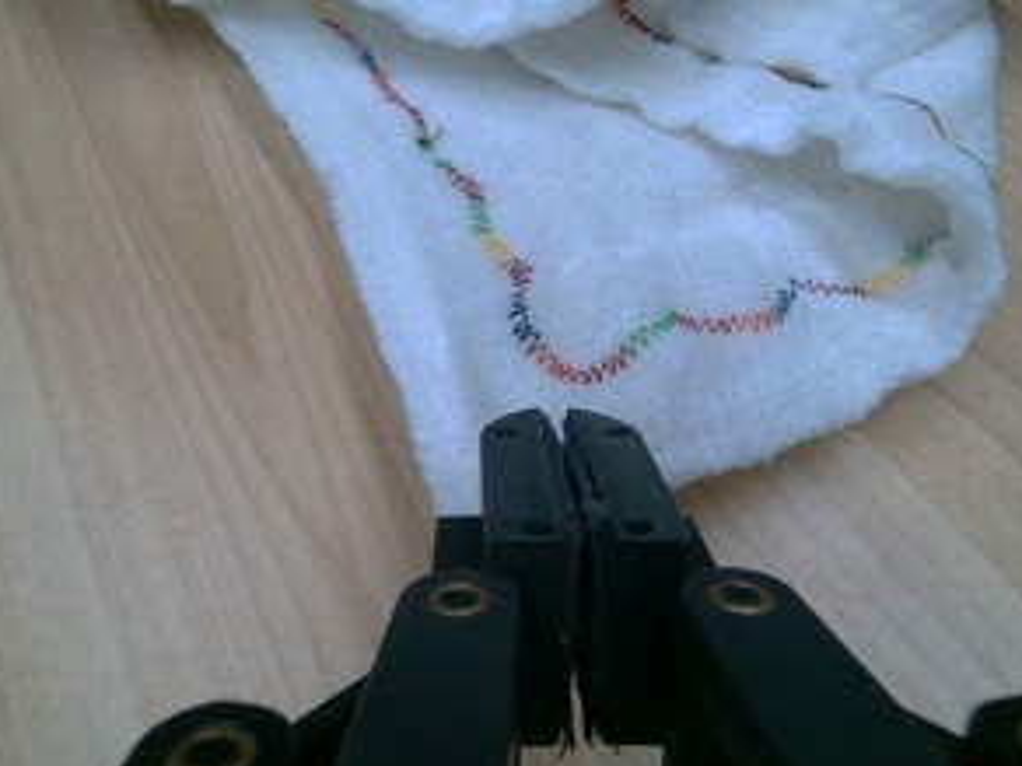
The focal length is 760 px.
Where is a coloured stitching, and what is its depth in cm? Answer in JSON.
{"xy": [747, 323], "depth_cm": 13.1}
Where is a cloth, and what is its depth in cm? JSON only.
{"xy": [666, 208], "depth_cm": 15.3}
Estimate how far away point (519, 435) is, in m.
0.093
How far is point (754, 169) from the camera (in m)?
0.159
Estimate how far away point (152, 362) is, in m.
0.150
